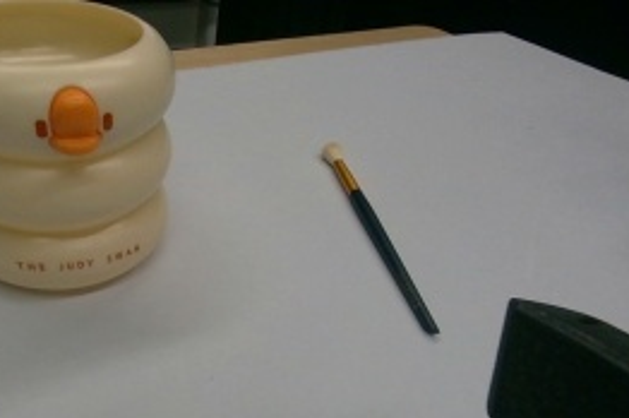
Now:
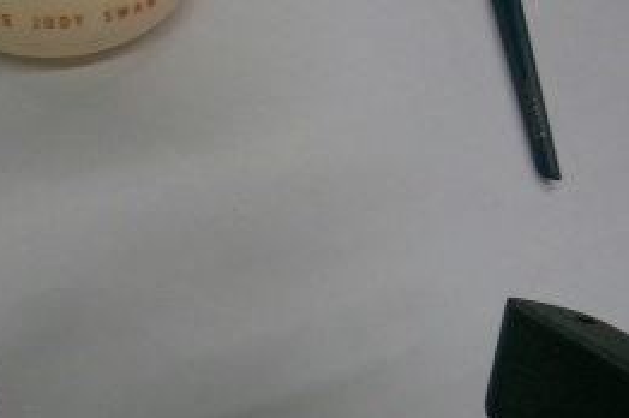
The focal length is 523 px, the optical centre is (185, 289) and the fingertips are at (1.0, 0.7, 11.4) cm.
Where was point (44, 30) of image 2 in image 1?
[66, 271]
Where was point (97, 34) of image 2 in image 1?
[102, 271]
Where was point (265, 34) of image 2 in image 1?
[216, 262]
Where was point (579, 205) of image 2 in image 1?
[457, 348]
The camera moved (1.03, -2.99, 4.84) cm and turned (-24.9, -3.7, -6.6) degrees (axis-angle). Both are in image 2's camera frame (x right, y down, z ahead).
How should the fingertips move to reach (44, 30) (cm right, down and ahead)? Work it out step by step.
In image 1: (66, 271)
Lens distortion: small
Corrected for the turn = (66, 271) rotated by (24.9, 3.7, 6.6) degrees = (106, 12)
Shift in x = 106 − 44 = 62 px
Pixels from centre = 106 − 185 = -79 px
Depth = (focal length × move right − pixels from centre × move ahead) / shift = (523 × 1.03 − (-79) × 4.84) / 62 = (538.69 − (-382.36)) / 62 = 921.05 / 62 = 14.9 cm
Right of the camera = (x − centre x) × depth / focal length = (44 − 185) × 14.9 / 523 = -4.0 cm
Down from the camera = (y − centre y) × depth / focal length = (30 − 289) × 14.9 / 523 = -7.4 cm
Offset = (right, down, depth) − fingertips = (-4.0, -7.4, 14.9) − (1.0, 0.7, 11.4) = (-5.0, -8.1, 3.5) cm
Would the fingertips close on that exact spot? no
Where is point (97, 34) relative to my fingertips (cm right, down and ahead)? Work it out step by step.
In image 1: (102, 271)
Lens distortion: small
Corrected for the turn = (102, 271) rotated by (24.9, 3.7, 6.6) degrees = (146, 17)
Shift in x = 146 − 97 = 49 px
Pixels from centre = 146 − 185 = -39 px
Depth = (focal length × move right − pixels from centre × move ahead) / shift = (523 × 1.03 − (-39) × 4.84) / 49 = (538.69 − (-188.76)) / 49 = 727.45 / 49 = 14.8 cm
Right of the camera = (x − centre x) × depth / focal length = (97 − 185) × 14.8 / 523 = -2.5 cm
Down from the camera = (y − centre y) × depth / focal length = (34 − 289) × 14.8 / 523 = -7.2 cm
Offset = (right, down, depth) − fingertips = (-2.5, -7.2, 14.8) − (1.0, 0.7, 11.4) = (-3.5, -7.9, 3.4) cm
Would the fingertips close on that exact spot? no
